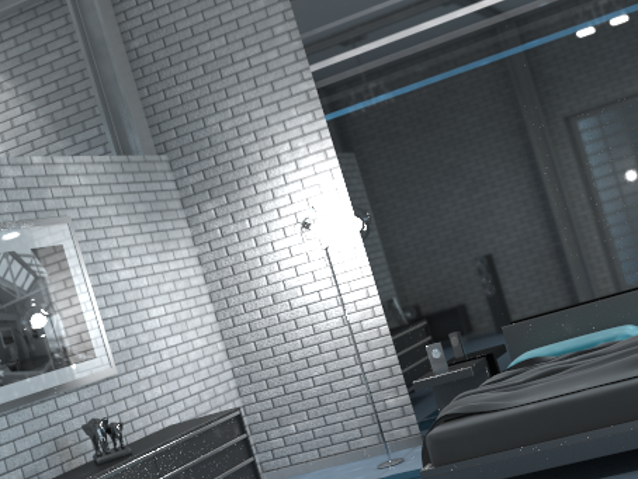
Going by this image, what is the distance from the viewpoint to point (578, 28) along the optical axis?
7896 mm

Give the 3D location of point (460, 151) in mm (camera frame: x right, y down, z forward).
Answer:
(928, -580, 8208)

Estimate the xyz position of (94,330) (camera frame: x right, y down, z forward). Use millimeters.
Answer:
(-1357, 554, 7535)

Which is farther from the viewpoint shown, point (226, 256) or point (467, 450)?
point (226, 256)

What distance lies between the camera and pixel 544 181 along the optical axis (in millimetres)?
8034

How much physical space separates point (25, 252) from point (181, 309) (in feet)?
5.70

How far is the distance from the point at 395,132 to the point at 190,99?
63.8 inches

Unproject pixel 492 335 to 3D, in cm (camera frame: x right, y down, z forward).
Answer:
(115, 63, 822)

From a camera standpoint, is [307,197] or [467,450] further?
[307,197]

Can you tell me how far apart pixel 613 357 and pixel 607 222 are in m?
1.83

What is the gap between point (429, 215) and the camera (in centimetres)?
832

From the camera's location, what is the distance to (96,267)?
7.79m

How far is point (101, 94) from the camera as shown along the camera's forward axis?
9009mm

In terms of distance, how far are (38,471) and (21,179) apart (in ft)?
5.74

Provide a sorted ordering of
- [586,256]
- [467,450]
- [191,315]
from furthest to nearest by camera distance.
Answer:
[191,315]
[586,256]
[467,450]

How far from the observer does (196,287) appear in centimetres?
893

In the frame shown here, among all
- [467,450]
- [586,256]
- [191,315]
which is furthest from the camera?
[191,315]

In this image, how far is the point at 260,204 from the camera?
29.2 ft

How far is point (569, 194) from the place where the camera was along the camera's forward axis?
798cm

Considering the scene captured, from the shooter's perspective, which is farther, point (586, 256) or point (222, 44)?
point (222, 44)

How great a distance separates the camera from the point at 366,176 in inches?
333

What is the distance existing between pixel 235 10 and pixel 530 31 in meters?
2.15

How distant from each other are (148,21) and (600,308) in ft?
12.6
